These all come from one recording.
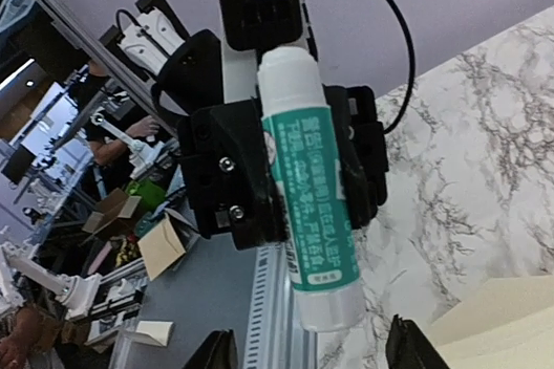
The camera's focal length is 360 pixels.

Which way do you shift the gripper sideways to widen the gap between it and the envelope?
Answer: left
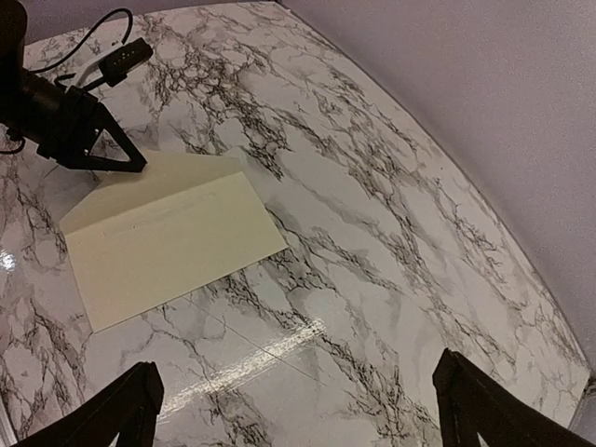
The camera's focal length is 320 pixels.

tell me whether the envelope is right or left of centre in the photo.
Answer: left
